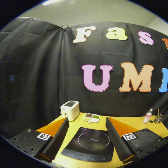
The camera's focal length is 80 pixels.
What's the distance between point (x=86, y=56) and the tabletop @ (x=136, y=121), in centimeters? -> 103 cm
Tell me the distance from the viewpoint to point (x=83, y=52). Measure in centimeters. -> 83 cm
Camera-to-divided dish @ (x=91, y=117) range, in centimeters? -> 71 cm
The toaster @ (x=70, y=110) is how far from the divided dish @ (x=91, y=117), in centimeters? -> 26 cm
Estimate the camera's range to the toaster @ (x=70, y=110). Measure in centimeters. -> 63 cm
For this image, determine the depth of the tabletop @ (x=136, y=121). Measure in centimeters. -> 57 cm
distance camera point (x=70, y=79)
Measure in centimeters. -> 92 cm
